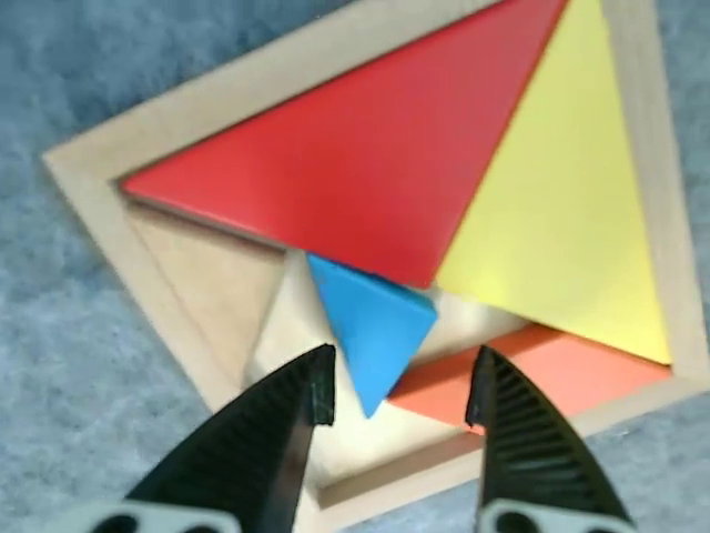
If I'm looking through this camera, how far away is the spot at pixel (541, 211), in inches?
4.2 in, roughly.
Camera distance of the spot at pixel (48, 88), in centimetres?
The camera is 10.0 cm from the spot at pixel (48, 88).
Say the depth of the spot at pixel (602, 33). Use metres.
Maybe 0.094 m.
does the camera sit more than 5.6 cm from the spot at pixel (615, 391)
Yes.
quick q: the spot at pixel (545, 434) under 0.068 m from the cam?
No.
